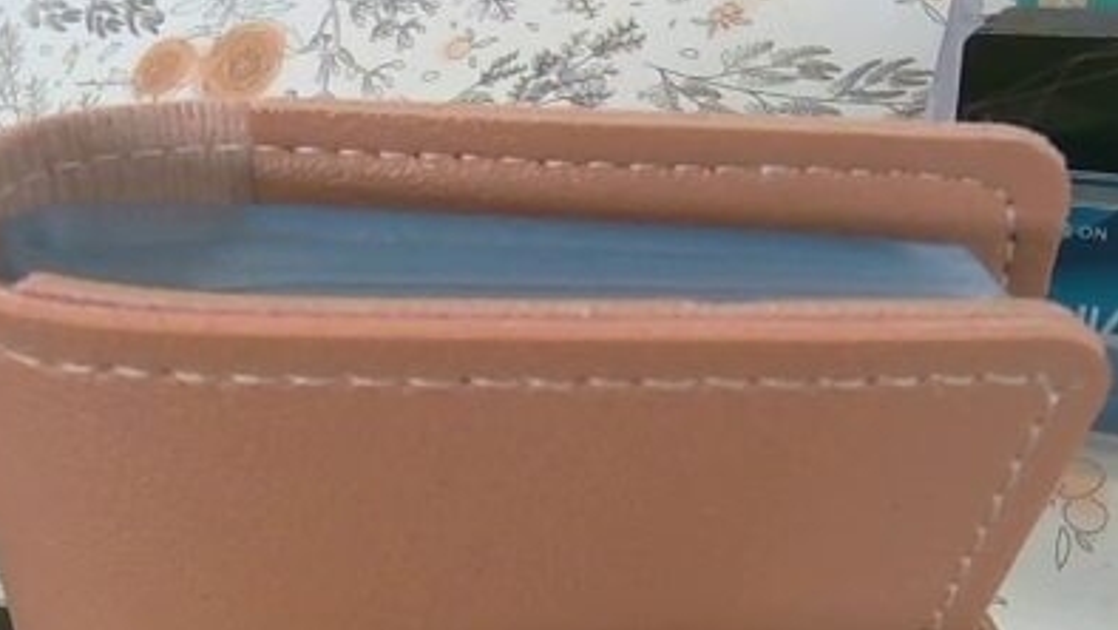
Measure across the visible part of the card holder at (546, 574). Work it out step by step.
Physical span ≈ 6.6 cm
Opposite edges: (8, 594), (986, 627)
Apparent span = √((986 − 8)² + (627 − 594)²) = 979 px
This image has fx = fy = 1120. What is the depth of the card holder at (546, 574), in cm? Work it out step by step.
Distance = focal length × physical span / apparent span = 1120 × 6.6 / 979 = 7.6 cm
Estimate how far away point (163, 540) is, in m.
0.067
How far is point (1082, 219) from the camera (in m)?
0.242
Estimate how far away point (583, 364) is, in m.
0.061
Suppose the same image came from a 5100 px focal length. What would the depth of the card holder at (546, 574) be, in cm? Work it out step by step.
Distance = focal length × physical span / apparent span = 5100 × 6.6 / 979 = 34.4 cm
